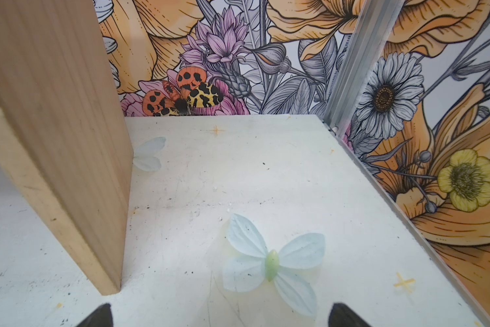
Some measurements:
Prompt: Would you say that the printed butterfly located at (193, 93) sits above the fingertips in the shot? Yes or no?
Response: Yes.

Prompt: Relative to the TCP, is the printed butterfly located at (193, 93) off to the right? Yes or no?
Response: no

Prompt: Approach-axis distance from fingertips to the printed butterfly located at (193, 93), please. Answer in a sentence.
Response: Measured along the approach axis, the fingertips are short of the printed butterfly located at (193, 93) by 38.6 cm.

